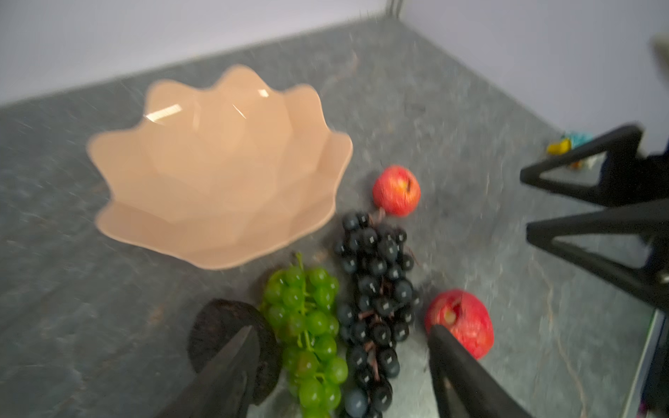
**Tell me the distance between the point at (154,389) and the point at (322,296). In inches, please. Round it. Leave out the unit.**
6

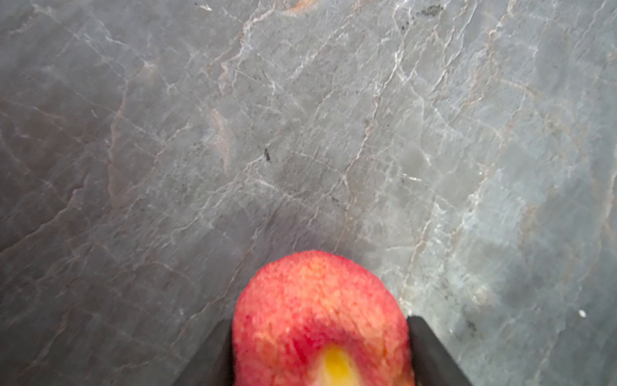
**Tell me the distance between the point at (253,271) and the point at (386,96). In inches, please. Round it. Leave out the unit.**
4

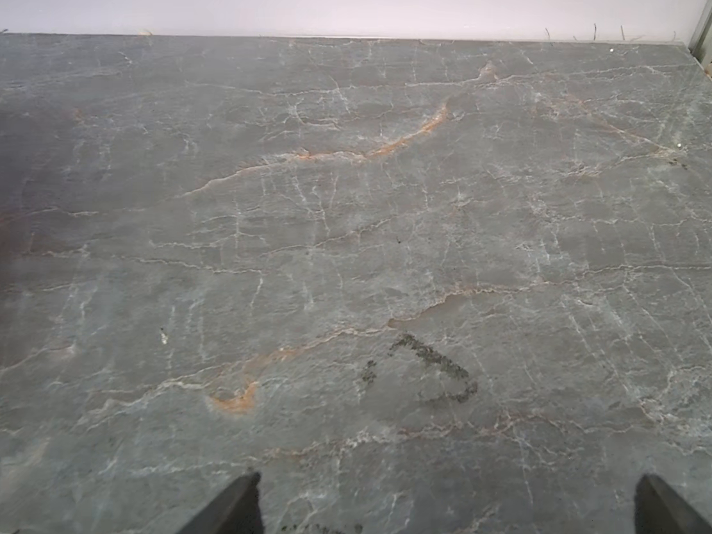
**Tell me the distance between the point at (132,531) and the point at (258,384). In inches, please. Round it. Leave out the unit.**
2

